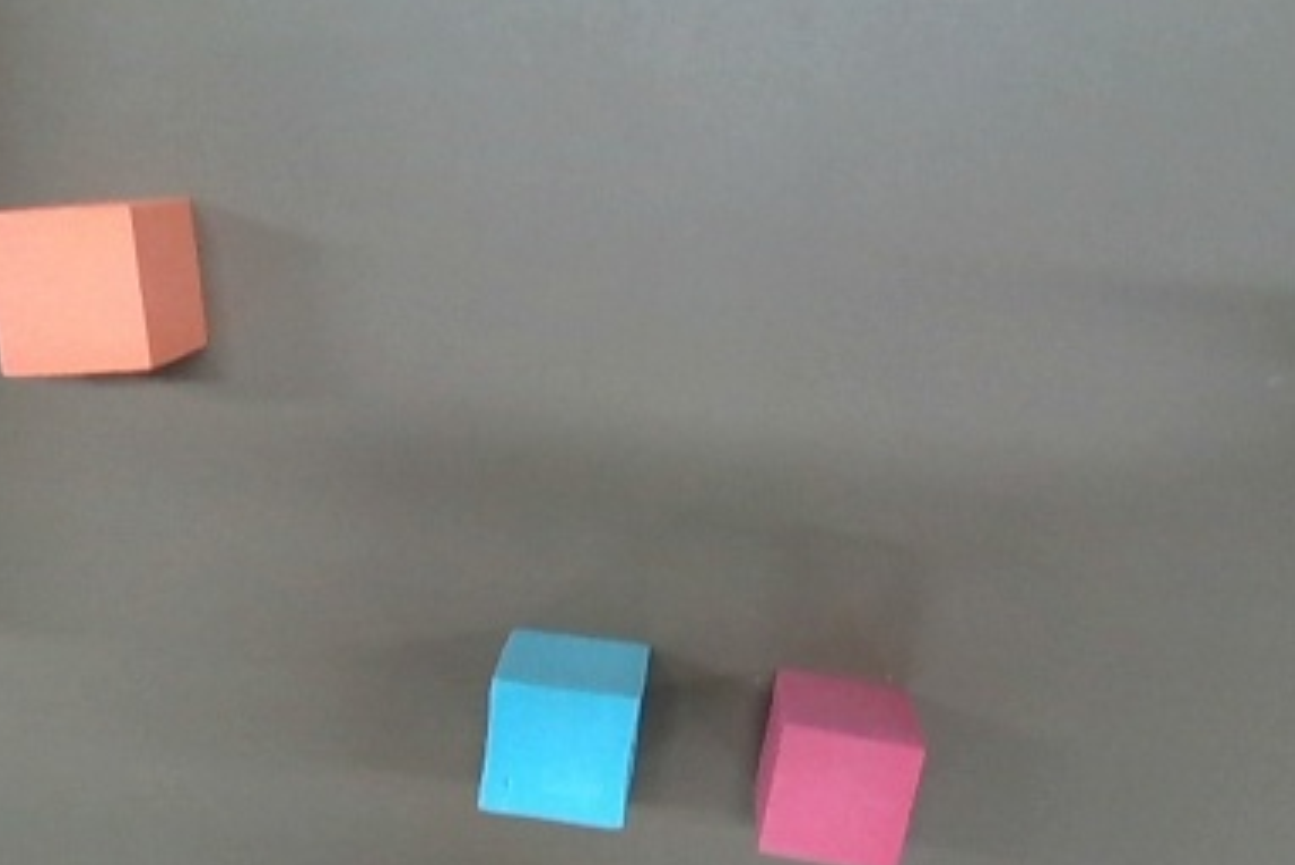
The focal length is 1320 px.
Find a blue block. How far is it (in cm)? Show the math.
Location: (564, 720)
Opposite edges: (550, 817), (576, 636)
Size in the image = sqrt((576 - 550)^2 + (817 - 636)^2) = 183 px
True size: about 7.8 cm
Depth = focal length * true size / size in the image = 1320 * 7.8 / 183 = 56.3 cm
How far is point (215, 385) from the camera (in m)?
0.566
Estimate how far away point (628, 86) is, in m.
0.528
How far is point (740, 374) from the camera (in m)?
0.556
